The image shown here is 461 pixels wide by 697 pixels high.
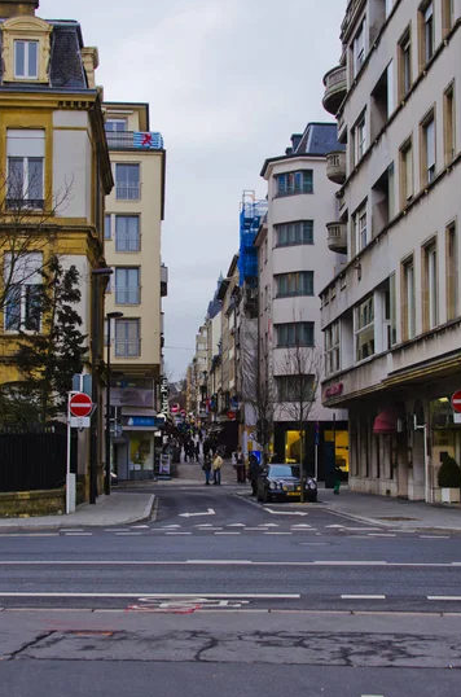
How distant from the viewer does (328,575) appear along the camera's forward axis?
13.2 metres

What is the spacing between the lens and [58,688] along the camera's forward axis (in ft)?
22.6

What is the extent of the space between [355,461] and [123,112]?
29.0m

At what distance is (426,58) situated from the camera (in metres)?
31.0

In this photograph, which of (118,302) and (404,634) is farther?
(118,302)

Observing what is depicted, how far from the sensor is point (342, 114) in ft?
150

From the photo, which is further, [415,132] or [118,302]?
[118,302]

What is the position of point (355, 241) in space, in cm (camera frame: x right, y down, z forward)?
(515, -441, 4281)

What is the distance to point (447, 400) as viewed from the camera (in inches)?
1188

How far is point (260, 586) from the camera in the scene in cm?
1225

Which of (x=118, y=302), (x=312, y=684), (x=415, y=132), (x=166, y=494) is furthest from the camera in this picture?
(x=118, y=302)

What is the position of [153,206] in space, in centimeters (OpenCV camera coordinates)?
(-451, -831, 6075)

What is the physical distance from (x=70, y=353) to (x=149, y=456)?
3142 cm

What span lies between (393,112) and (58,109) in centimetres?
1123

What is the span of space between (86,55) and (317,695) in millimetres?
37190

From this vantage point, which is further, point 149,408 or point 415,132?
point 149,408

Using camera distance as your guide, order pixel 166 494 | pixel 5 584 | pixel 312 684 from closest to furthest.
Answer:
pixel 312 684
pixel 5 584
pixel 166 494

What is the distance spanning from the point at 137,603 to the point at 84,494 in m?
23.7

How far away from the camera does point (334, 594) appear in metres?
11.6

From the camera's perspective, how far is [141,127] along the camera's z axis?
2574 inches

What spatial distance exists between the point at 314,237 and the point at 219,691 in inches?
2321

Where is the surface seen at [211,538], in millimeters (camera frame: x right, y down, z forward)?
(-349, 3523, 19227)

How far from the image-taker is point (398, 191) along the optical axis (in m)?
33.6
